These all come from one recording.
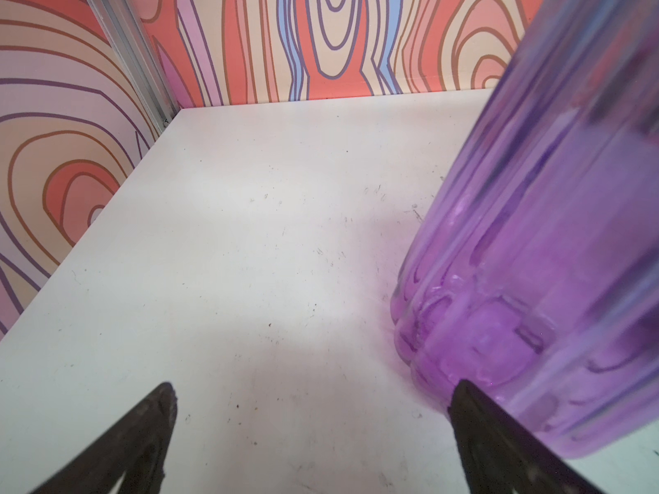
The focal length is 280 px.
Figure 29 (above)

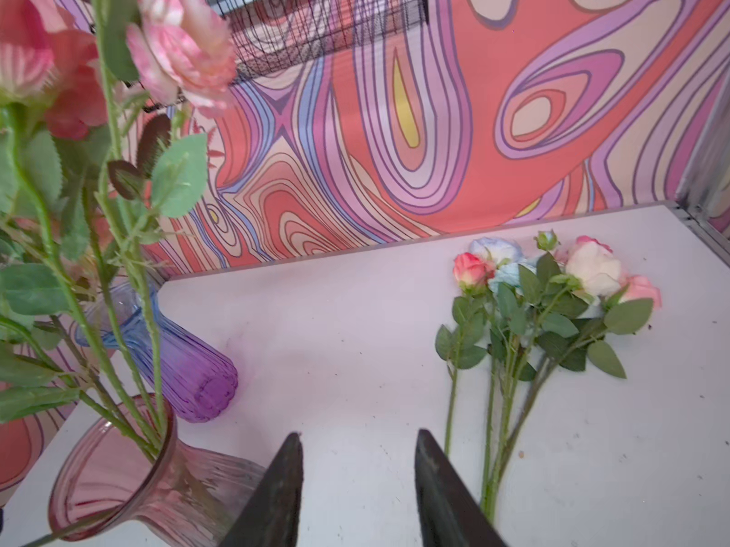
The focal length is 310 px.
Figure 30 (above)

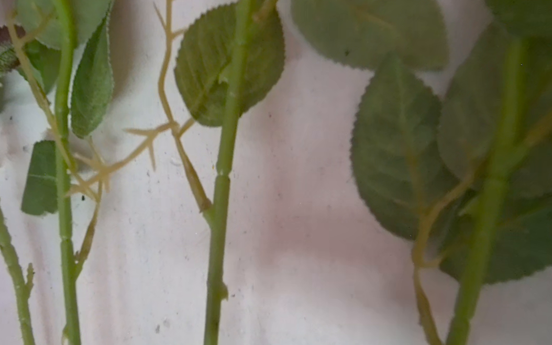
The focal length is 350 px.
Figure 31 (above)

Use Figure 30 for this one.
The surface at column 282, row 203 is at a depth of 67.7 centimetres.
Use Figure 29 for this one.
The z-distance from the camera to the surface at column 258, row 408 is 15.4 centimetres.
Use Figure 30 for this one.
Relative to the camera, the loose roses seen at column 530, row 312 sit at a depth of 43.1 centimetres.
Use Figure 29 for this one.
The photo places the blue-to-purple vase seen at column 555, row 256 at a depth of 6.9 centimetres.
